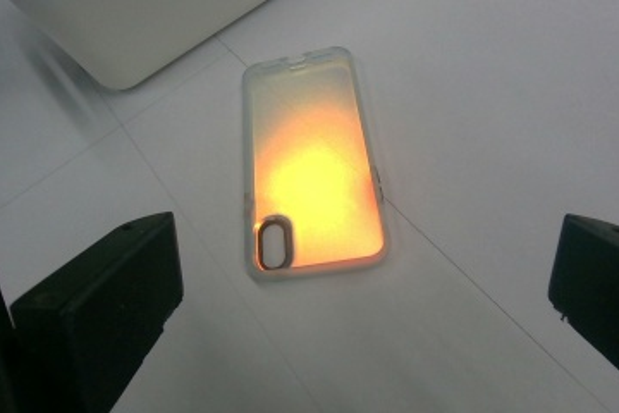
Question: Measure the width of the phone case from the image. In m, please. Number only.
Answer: 0.073

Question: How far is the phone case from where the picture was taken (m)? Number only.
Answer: 0.213

